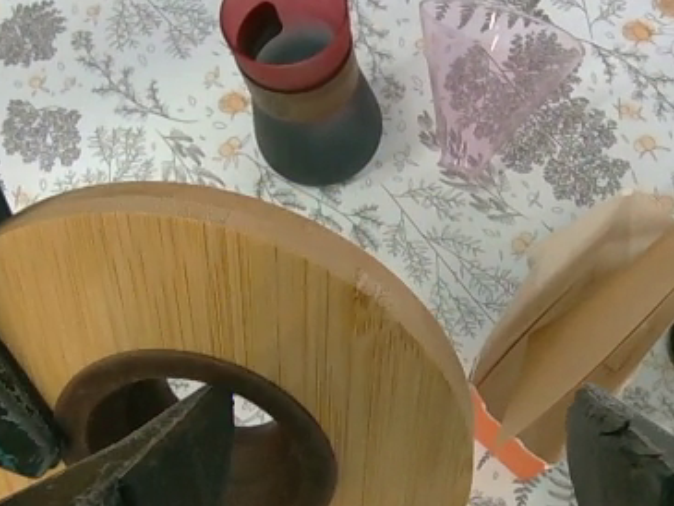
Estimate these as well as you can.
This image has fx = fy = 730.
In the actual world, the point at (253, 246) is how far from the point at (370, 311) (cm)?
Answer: They're about 2.3 cm apart.
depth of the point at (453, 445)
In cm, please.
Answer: It's roughly 14.3 cm from the lens.
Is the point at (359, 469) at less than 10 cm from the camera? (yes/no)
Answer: no
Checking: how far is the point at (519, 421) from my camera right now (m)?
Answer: 0.309 m or so.
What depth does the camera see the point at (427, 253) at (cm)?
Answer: About 49.3 cm from the camera.
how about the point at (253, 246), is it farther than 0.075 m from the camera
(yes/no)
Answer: yes
